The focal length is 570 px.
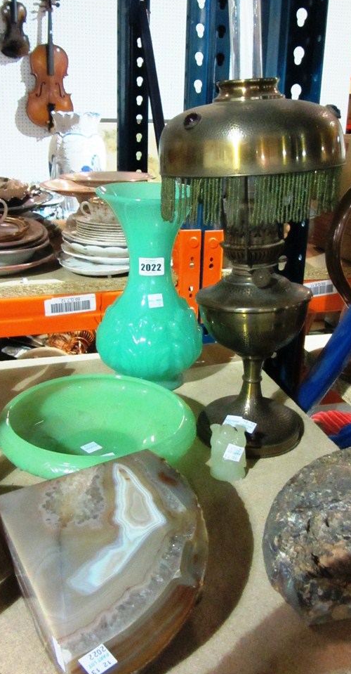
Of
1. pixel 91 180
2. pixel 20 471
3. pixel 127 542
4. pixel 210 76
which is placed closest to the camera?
pixel 127 542

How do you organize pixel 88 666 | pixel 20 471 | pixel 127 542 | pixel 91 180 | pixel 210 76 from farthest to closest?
pixel 91 180 → pixel 210 76 → pixel 20 471 → pixel 127 542 → pixel 88 666

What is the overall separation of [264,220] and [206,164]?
0.08 m

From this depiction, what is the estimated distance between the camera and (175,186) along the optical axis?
1.78 ft

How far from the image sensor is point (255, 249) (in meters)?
0.57

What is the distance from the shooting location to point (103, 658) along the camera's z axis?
350 millimetres

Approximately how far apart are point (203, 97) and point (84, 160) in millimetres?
957

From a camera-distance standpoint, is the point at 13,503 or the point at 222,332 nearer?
the point at 13,503

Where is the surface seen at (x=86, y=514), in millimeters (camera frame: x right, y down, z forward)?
(-67, 134, 432)

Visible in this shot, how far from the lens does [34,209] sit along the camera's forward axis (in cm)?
168

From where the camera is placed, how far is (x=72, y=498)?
0.44 m

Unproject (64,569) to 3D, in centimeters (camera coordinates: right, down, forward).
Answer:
(-8, 16, 39)

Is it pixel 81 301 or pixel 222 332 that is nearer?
pixel 222 332

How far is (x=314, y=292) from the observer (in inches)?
56.1

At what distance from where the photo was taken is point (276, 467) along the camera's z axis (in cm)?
60

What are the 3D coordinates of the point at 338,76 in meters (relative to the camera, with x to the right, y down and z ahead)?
(0.82, -1.31, 2.85)

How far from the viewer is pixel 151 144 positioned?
96.5 inches

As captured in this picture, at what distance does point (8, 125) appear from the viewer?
259cm

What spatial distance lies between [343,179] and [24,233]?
0.76 meters

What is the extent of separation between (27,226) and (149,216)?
88cm

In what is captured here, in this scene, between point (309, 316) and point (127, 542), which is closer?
point (127, 542)

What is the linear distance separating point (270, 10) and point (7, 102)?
2122 millimetres

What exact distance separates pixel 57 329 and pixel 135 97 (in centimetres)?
58
